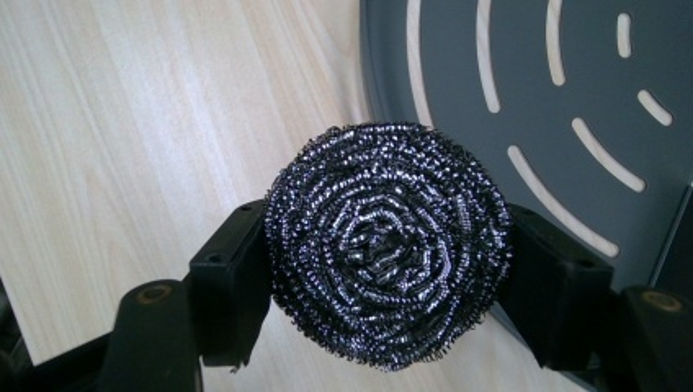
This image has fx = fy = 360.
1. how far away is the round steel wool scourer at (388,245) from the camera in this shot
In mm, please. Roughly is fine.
About 68 millimeters.
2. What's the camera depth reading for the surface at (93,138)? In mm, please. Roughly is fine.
It's about 207 millimeters away.
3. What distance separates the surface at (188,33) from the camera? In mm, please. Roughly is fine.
Depth: 206 millimeters.
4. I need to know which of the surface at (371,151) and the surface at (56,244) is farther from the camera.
The surface at (56,244).
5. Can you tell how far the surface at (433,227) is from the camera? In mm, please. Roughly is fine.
Around 69 millimeters.
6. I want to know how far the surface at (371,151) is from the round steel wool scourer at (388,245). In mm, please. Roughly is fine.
approx 19 millimeters
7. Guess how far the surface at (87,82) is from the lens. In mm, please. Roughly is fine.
The camera is 207 millimeters from the surface at (87,82).
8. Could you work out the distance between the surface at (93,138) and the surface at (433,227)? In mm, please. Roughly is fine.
It comes to 219 millimeters.
